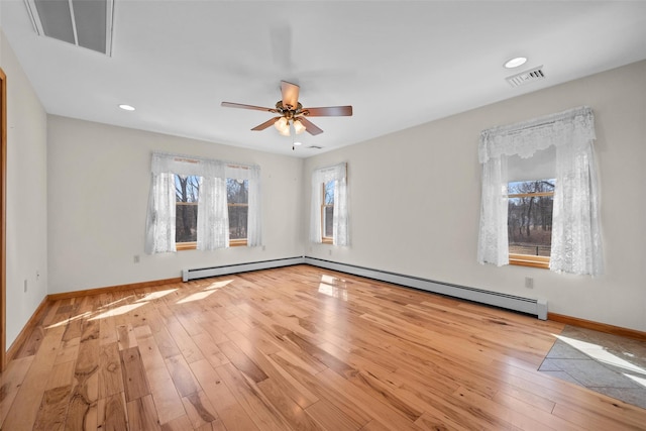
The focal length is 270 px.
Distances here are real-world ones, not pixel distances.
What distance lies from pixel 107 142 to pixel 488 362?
5.57 meters

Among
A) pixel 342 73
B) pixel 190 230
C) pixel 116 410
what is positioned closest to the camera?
pixel 116 410

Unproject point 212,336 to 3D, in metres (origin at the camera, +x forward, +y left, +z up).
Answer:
(2.66, 1.08, -1.18)

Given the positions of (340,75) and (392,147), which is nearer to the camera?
(340,75)

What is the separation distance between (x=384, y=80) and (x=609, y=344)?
3.27 meters

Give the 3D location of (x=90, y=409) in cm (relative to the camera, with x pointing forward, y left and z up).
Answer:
(166, 141, -117)

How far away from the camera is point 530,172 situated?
10.8ft

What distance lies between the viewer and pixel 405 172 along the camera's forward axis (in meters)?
4.54

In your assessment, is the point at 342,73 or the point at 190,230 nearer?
the point at 342,73

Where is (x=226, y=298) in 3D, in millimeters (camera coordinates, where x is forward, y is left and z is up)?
(3906, 1376, -1182)

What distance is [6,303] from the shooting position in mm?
2199

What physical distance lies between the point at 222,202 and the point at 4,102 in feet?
10.5

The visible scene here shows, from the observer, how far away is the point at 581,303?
286cm

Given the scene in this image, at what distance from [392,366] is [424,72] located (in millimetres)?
2725

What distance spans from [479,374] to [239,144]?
5.14 metres

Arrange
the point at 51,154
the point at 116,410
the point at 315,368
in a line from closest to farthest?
the point at 116,410 → the point at 315,368 → the point at 51,154

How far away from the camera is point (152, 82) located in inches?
115

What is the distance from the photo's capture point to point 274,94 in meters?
3.19

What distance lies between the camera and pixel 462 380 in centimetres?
195

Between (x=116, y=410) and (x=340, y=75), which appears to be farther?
(x=340, y=75)

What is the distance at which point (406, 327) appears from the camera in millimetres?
2865

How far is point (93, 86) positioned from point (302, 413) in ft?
12.5

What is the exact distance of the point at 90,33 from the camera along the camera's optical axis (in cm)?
211
